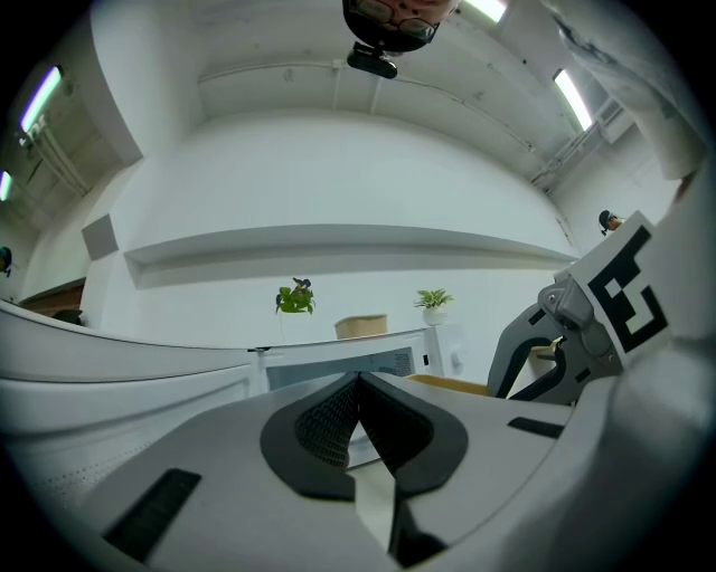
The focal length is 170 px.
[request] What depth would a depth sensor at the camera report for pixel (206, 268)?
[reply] around 67.2 cm
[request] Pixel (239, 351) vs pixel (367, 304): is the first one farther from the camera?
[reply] no
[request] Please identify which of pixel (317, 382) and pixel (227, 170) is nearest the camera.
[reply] pixel (317, 382)
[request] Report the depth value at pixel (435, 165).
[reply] around 96.3 cm
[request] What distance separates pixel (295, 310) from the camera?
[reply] around 37.6 cm
